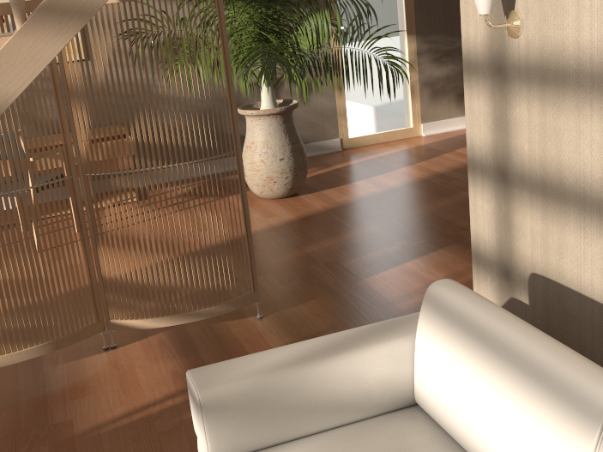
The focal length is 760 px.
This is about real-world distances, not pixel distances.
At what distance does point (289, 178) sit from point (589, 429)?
4.36 metres

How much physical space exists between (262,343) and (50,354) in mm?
1041

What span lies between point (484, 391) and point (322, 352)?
1.58ft

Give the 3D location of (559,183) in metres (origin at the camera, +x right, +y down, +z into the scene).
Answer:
(0.74, -0.12, 2.19)

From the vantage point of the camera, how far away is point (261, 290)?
4178mm

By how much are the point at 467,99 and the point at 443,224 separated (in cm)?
245

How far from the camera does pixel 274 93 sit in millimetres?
5830

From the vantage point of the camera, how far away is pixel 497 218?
8.31ft

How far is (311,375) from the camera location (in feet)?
6.86

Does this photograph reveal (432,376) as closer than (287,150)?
Yes

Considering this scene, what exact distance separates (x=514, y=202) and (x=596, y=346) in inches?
19.8

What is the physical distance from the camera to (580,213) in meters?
2.14

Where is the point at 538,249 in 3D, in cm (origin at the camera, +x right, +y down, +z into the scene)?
(72, 7, 236)

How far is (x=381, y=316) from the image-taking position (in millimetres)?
3705

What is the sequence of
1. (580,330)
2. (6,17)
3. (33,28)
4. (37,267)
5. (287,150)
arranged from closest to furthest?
1. (33,28)
2. (580,330)
3. (6,17)
4. (37,267)
5. (287,150)

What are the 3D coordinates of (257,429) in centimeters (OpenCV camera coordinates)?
(-12, 54, 206)

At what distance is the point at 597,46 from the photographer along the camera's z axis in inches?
76.2

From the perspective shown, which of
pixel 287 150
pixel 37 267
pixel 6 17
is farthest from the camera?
pixel 287 150

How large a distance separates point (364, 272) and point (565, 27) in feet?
7.92

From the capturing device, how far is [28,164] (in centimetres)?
324

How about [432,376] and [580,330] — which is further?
[580,330]

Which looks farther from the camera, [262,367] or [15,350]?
[15,350]

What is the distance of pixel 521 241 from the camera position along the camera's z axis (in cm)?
243
